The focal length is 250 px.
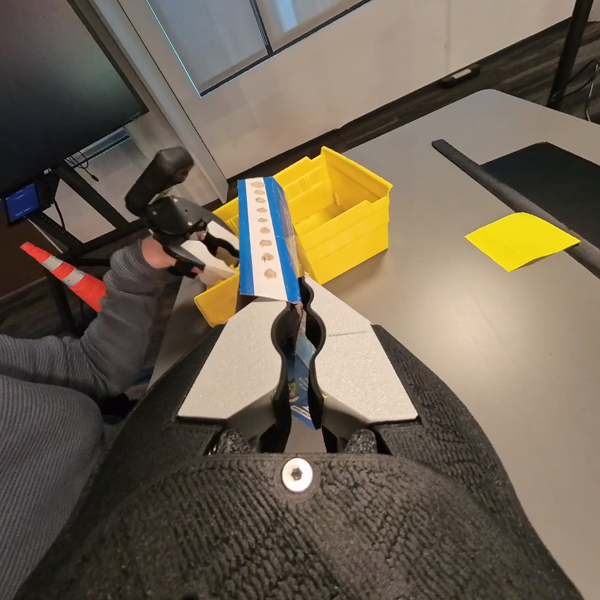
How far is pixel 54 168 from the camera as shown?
1.308 meters

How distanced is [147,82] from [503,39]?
9.632 ft

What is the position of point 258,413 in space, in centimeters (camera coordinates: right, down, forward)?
(-1.1, 3.1, 6.9)

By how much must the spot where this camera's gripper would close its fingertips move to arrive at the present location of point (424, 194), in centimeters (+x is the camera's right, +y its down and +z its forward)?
(21.1, -16.6, 27.3)

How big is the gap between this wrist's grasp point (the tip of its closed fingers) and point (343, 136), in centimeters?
278.7

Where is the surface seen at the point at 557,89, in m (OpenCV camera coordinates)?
(0.559, -0.457, 0.547)

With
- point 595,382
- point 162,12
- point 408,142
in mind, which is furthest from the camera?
point 162,12

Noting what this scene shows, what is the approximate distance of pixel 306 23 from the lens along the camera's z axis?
2.019 metres

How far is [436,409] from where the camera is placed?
6.6 centimetres

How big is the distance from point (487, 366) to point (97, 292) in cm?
202.6

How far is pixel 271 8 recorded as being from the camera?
1.945m

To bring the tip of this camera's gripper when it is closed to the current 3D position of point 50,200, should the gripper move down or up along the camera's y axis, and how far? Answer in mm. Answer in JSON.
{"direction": "up", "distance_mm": 500}

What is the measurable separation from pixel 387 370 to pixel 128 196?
1.221 ft

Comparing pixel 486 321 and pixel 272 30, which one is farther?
pixel 272 30

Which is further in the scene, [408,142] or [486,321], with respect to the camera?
[408,142]

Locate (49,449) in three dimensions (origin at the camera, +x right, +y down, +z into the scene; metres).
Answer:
(-0.288, 0.172, 0.289)

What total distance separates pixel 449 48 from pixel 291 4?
136.5cm

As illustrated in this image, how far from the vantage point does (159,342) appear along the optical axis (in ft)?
5.214

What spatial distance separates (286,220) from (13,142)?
1732 mm

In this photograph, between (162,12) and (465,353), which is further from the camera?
(162,12)

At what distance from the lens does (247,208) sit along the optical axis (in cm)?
15.8

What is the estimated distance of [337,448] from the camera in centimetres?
24.6

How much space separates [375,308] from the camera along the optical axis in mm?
328

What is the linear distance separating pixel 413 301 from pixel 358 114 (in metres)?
2.818

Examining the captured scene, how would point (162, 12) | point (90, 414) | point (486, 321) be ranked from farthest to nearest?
point (162, 12) > point (90, 414) > point (486, 321)

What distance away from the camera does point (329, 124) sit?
248.0 cm

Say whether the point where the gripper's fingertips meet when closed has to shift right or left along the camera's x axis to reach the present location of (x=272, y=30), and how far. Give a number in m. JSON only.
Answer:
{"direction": "left", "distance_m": 0.220}
